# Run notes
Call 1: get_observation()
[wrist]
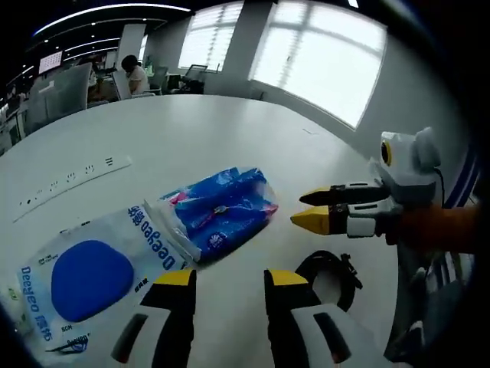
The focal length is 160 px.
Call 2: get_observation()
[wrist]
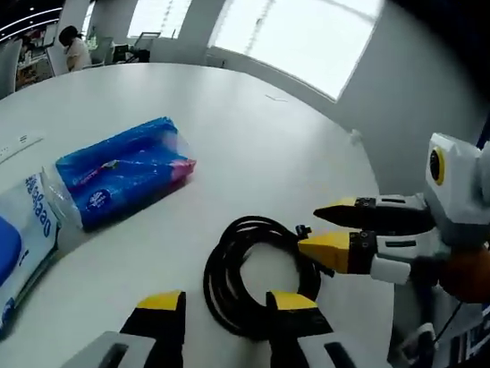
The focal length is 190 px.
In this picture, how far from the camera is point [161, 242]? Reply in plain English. The depth is 0.136m.
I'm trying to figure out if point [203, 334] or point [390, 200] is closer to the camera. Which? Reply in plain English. The closer one is point [203, 334].
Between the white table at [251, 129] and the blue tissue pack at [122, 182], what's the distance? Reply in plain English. Approximately 0.259m.
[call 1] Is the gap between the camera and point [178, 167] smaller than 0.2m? no
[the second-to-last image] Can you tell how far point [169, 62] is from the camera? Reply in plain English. That's 2.735m.
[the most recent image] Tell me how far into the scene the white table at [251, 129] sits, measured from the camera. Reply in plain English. It's roughly 0.345m from the lens.
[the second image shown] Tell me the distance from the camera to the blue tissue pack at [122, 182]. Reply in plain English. The depth is 0.135m.
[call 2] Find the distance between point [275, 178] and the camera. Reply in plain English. Maybe 0.252m.
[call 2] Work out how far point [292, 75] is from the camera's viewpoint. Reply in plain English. It's 1.683m away.
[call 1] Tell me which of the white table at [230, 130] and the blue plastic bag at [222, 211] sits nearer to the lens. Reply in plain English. That would be the blue plastic bag.
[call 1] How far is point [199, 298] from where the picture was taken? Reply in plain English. Looks like 0.126m.
